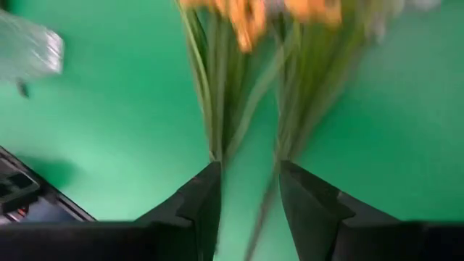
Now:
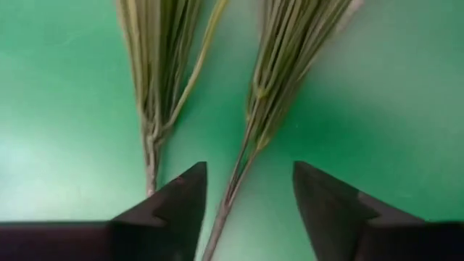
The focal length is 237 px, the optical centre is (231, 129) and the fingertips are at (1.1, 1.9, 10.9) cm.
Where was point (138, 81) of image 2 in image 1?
[208, 130]
